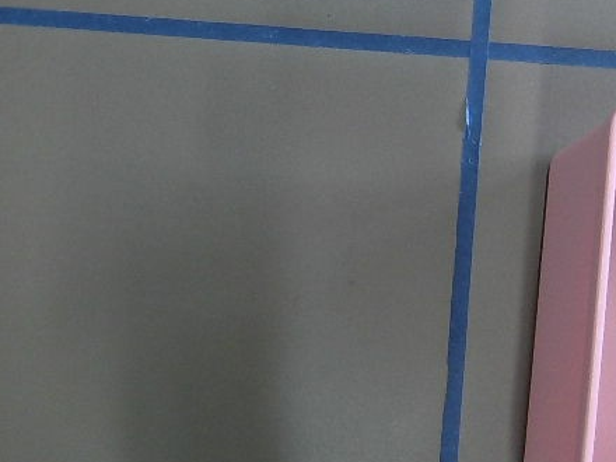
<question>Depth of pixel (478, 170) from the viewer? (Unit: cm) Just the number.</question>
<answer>36.7</answer>
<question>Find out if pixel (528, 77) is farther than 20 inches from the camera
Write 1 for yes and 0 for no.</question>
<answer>0</answer>
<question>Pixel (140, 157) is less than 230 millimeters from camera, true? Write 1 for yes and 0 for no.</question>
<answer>0</answer>
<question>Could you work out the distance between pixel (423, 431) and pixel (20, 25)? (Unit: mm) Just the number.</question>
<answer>329</answer>
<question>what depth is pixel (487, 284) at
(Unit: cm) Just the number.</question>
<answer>36.8</answer>
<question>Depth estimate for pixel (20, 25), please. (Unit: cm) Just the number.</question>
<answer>37.5</answer>
